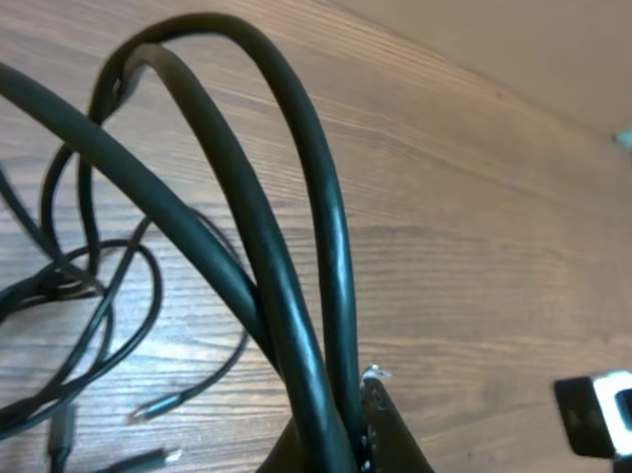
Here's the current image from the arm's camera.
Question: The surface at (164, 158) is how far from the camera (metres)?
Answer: The camera is 0.368 m from the surface at (164, 158).

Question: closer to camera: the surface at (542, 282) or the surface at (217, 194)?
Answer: The surface at (217, 194) is in front.

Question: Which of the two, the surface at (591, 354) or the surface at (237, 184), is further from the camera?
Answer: The surface at (591, 354) is further away.

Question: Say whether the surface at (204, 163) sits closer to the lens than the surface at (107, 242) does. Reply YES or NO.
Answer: NO

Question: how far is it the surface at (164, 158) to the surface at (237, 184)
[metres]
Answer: It comes to 0.318 m.

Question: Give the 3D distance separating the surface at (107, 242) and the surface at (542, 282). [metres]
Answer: My estimate is 0.511 m.

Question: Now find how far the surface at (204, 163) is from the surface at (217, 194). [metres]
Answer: Just about 0.028 m.

